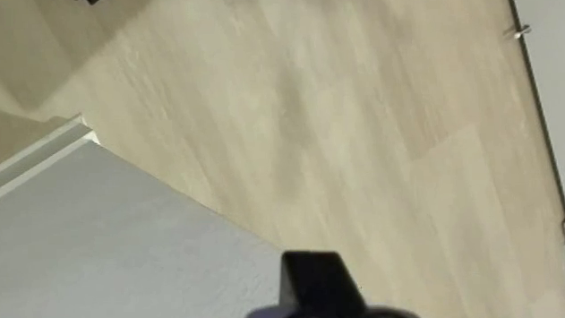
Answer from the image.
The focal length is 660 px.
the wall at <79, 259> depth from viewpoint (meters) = 0.77
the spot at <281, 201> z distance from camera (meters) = 1.74
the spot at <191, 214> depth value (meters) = 0.76
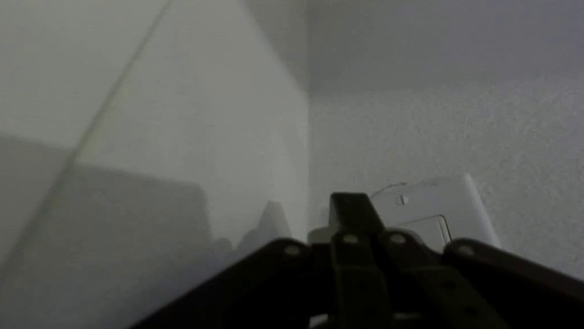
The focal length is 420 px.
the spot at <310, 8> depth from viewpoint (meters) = 0.48
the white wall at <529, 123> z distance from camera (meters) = 0.24
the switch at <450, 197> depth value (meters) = 0.21
